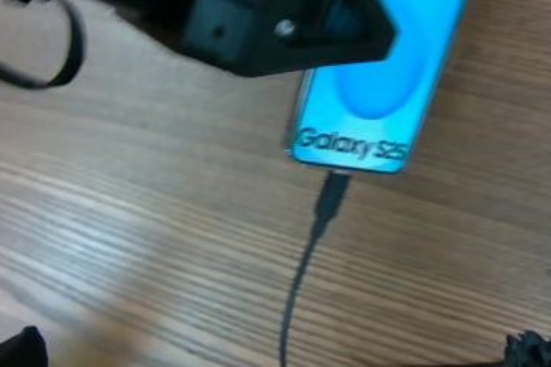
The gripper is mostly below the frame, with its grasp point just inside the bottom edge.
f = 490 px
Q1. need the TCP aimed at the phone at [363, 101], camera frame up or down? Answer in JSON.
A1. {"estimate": "up"}

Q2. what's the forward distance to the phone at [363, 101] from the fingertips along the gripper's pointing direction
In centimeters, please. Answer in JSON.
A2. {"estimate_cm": 14}

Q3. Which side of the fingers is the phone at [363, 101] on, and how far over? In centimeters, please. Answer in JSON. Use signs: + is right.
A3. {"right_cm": 4}

